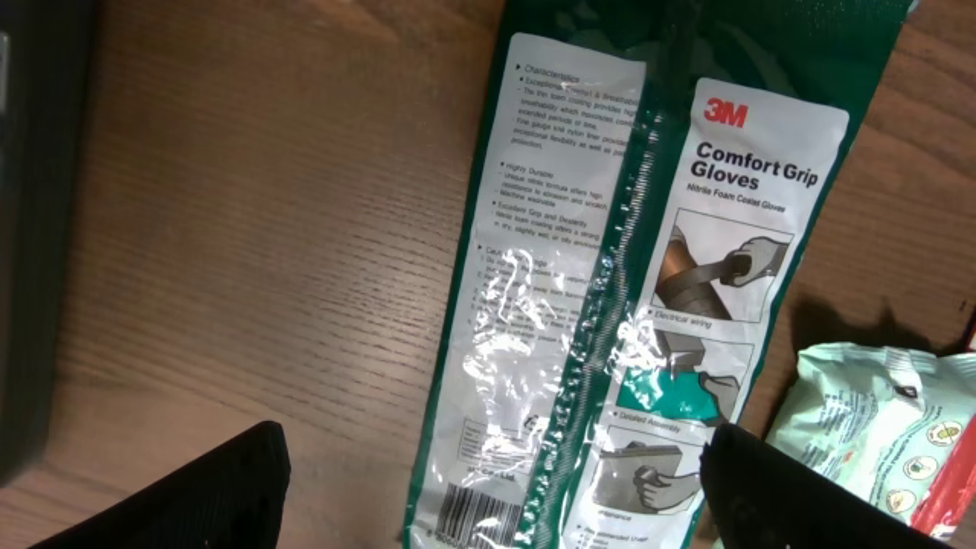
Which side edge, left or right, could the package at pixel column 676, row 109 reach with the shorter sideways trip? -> right
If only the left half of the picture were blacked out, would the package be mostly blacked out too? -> no
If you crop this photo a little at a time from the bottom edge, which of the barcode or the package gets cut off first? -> the barcode
